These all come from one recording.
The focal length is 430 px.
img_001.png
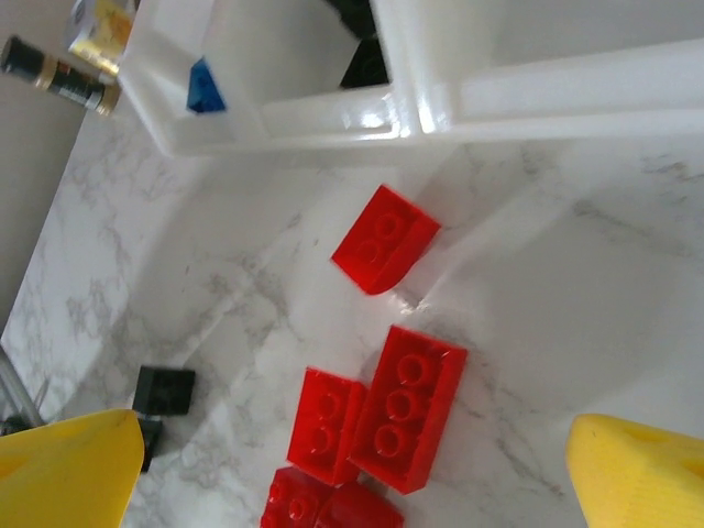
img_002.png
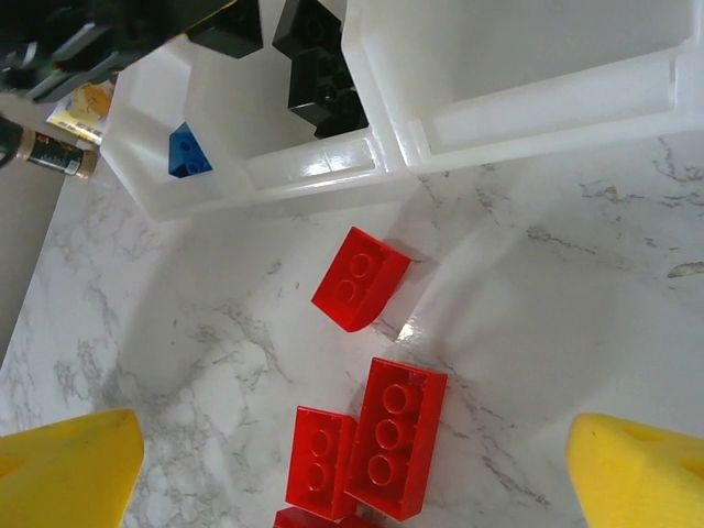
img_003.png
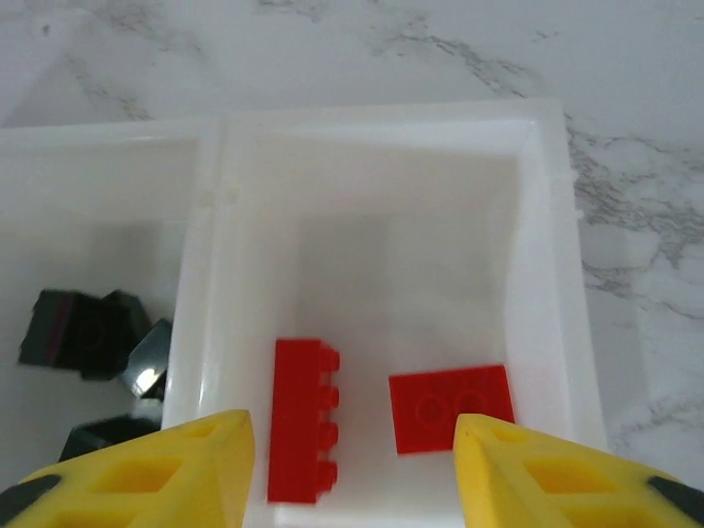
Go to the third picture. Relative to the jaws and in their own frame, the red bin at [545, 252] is 0.063 meters right, 0.017 meters up and 0.063 meters forward.
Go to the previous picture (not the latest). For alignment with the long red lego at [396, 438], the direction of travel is right.
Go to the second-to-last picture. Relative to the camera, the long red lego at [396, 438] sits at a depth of 0.196 meters.
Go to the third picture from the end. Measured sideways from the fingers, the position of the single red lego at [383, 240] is 0.013 meters right.
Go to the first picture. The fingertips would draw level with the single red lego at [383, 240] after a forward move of 0.128 meters.
